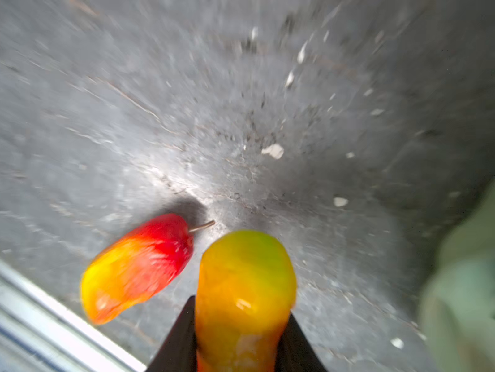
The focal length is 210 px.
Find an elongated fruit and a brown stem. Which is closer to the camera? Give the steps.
Elongated fruit: pixel (141, 262), depth ≈ 12.2 cm
Brown stem: pixel (209, 223), depth ≈ 14.6 cm
Depths: 12.2 < 14.6
Closer to the camera: elongated fruit
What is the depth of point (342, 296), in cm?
14.9
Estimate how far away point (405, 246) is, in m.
0.136
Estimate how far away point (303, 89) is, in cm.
12.1
